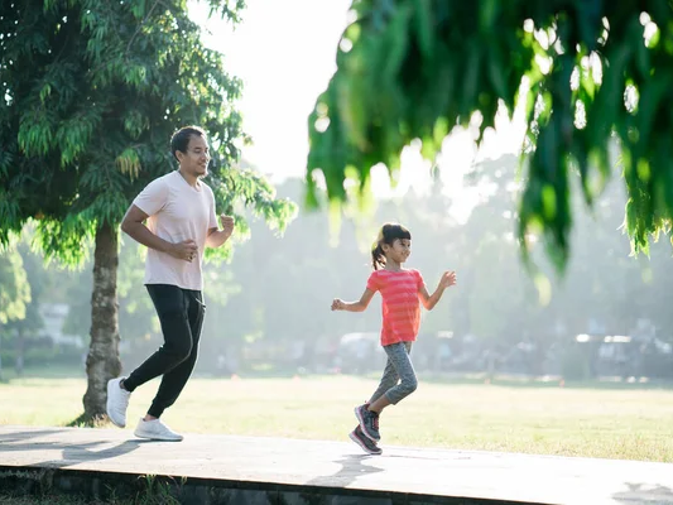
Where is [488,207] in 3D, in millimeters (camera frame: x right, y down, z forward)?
(9695, -2868, 68907)

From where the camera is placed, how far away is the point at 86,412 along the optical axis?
47.8 ft

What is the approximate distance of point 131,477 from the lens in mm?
5280

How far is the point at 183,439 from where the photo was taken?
7.41 meters

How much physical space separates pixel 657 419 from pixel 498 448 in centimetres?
815

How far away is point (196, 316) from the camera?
7185 millimetres

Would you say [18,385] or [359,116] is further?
[18,385]

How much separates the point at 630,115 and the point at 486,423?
592 inches

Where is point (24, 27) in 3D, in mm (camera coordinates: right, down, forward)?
(-3960, -2862, 13735)

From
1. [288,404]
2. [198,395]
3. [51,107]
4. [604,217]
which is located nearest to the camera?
[51,107]

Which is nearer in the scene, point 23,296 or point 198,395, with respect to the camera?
point 198,395

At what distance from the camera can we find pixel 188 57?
47.3 ft

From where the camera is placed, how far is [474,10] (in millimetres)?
2520

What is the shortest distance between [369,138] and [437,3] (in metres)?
0.34

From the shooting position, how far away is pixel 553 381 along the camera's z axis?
153 feet

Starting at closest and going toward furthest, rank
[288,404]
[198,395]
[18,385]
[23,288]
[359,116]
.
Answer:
[359,116] → [288,404] → [198,395] → [18,385] → [23,288]

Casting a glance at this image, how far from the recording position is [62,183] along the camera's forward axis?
1439cm

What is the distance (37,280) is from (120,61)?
177ft

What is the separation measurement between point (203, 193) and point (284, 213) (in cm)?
794

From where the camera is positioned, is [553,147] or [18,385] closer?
[553,147]

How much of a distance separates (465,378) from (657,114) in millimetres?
50560

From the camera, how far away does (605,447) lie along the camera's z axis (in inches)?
429

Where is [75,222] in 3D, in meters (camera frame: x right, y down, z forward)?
(-3.27, -0.37, 13.54)
